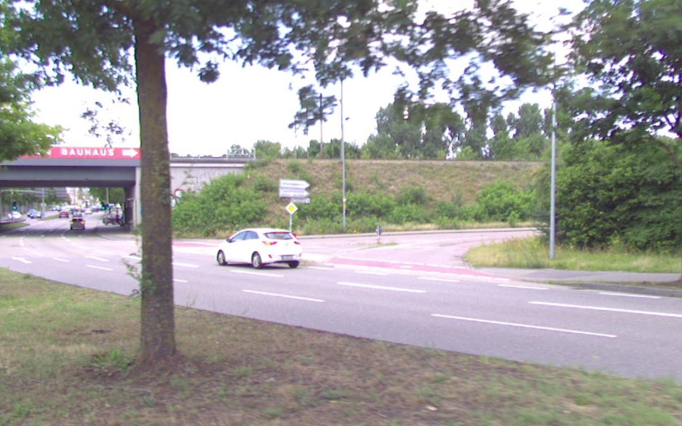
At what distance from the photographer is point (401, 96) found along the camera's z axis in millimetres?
6190

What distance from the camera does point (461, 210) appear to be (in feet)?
188

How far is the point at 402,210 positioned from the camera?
55573 mm

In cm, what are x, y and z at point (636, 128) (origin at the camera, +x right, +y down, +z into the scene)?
(770, -215, 1626)

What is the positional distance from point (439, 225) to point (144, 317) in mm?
42485

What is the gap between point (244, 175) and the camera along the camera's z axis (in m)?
59.5

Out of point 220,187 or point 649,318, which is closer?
point 649,318

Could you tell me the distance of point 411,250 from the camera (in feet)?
124

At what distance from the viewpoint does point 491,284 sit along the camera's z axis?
768 inches

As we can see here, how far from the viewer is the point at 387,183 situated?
59.6 meters

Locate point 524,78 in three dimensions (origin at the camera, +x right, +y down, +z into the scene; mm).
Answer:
(1744, -1236, 5932)

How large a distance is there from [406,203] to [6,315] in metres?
46.7

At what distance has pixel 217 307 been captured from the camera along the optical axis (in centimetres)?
1303

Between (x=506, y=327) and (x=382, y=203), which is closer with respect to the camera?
(x=506, y=327)

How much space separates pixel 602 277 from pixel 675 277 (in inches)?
85.1

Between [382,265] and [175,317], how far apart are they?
60.3 feet

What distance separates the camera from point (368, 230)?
1932 inches

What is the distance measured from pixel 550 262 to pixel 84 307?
60.4ft

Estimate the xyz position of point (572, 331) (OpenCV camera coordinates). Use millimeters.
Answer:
(3638, 1808, 9754)

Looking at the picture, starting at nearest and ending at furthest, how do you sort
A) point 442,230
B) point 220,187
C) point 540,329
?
point 540,329 < point 442,230 < point 220,187

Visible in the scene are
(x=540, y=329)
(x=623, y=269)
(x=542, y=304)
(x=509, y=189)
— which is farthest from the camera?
(x=509, y=189)

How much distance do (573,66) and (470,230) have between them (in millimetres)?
48022
